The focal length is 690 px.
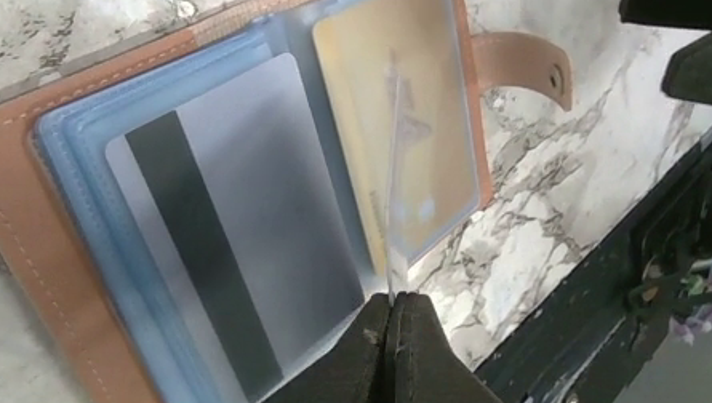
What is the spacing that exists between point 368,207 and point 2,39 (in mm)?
107

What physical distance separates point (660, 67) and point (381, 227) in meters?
0.236

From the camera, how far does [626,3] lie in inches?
8.77

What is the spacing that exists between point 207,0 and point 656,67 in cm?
28.3

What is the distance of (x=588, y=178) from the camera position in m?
0.341

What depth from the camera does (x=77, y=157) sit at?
0.486ft

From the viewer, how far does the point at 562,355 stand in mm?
361

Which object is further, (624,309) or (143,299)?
(624,309)

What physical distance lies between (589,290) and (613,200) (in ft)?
0.168

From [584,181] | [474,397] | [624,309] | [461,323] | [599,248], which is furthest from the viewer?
[624,309]

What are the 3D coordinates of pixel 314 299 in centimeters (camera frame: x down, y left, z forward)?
(2.9, 1.2, 20.4)

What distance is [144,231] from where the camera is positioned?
0.528 feet

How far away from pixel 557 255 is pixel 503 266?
4.9 centimetres

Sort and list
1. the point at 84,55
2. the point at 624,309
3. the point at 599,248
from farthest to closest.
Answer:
1. the point at 624,309
2. the point at 599,248
3. the point at 84,55

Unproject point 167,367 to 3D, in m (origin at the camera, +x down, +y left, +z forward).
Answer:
(0.041, 0.046, 0.176)

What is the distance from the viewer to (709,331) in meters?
0.512

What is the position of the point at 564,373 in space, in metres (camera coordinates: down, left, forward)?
(0.094, -0.113, 0.365)

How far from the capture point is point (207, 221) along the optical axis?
17.2 cm

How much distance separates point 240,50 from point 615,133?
0.244 m

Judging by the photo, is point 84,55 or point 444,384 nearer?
point 444,384

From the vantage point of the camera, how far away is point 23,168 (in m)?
0.146

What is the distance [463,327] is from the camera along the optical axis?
0.288 metres

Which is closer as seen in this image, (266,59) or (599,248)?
(266,59)
